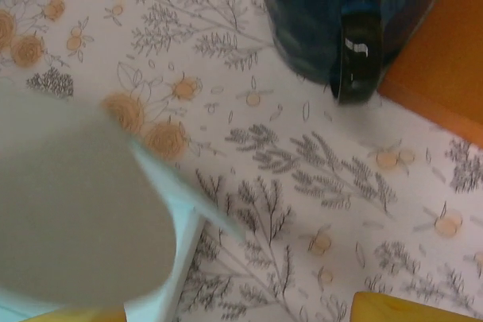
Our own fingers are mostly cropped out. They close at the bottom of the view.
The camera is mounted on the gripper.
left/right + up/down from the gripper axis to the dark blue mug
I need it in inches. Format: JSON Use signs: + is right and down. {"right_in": 1.9, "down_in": -3.0}
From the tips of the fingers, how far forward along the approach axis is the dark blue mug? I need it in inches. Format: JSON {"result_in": 2.3}
